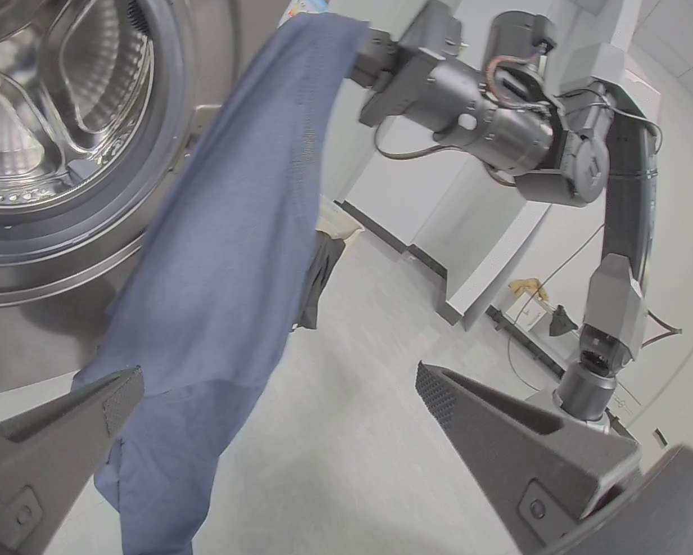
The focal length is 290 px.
The range from the camera to point (457, 212) is 256.8 centimetres.
Out of point (25, 296) and point (392, 466), closest to the camera is point (25, 296).
Of the pair point (182, 36) and point (517, 62), the one farther out is point (182, 36).
From where the picture was taken, point (454, 96) is about 16.9 centimetres away.
Point (443, 189) lies at roughly 239.6 centimetres from the camera.
